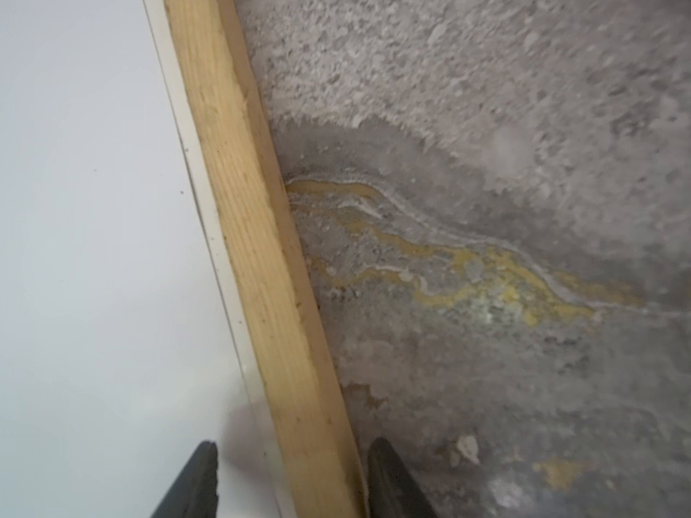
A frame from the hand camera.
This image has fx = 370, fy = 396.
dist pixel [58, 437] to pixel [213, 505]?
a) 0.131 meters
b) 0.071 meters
b

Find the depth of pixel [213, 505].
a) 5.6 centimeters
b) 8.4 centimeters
b

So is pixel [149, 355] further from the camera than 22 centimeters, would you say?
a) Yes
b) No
b

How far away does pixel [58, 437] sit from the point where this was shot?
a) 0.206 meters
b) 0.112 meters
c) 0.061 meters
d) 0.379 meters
b

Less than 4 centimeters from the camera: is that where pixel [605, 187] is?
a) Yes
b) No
b

